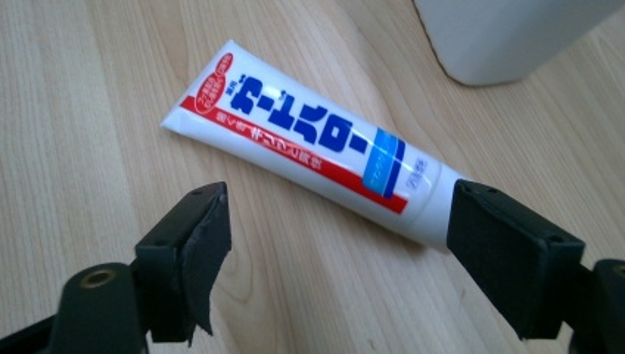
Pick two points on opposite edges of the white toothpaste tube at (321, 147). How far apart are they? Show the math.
Real size: about 4.0 cm
Opposite edges: (304, 186), (340, 108)
Size in the image = sqrt((340 - 304)^2 + (186 - 108)^2) = 86 px
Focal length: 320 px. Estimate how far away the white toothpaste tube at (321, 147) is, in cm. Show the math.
Depth = focal length * real size / size in the image = 320 * 4.0 / 86 = 14.9 cm
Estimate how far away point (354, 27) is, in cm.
20.6
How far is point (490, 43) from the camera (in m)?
0.164
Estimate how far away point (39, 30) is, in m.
0.172
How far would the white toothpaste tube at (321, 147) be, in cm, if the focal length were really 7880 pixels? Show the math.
Depth = focal length * real size / size in the image = 7880 * 4.0 / 86 = 366.5 cm
